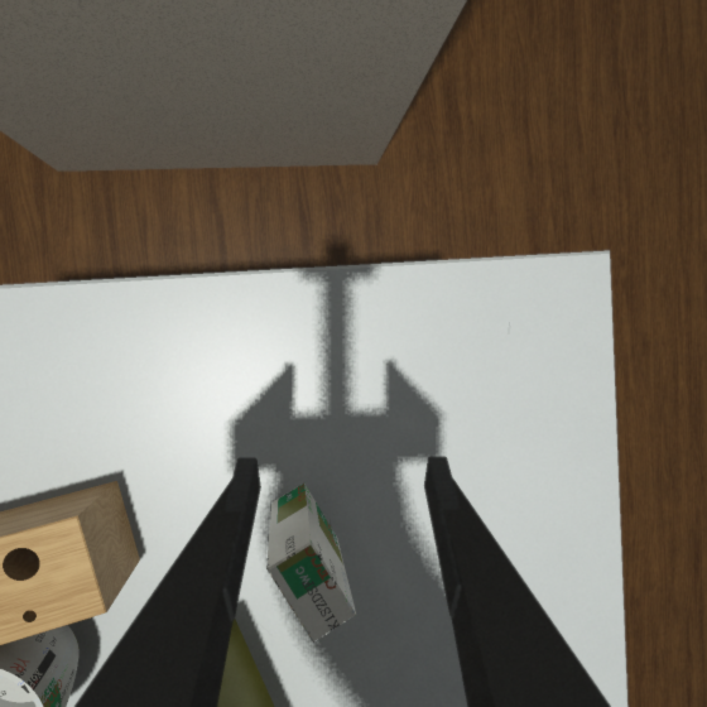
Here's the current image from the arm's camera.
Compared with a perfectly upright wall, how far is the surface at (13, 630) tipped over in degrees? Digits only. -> 90
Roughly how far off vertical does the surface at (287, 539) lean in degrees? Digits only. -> 0
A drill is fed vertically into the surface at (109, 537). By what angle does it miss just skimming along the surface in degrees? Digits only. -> 0
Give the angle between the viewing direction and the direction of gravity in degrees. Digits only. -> 9
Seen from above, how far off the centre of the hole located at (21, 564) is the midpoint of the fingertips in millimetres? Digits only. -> 133
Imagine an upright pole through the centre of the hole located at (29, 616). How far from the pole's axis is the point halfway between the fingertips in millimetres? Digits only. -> 141
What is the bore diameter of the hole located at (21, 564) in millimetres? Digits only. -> 14
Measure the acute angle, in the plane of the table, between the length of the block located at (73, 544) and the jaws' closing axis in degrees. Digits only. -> 13
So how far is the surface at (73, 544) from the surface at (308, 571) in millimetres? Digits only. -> 97
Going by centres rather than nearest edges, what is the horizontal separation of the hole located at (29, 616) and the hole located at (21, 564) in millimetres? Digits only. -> 22
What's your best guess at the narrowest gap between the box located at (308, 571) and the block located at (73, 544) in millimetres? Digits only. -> 71
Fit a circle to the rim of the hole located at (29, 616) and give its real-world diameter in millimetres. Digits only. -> 5
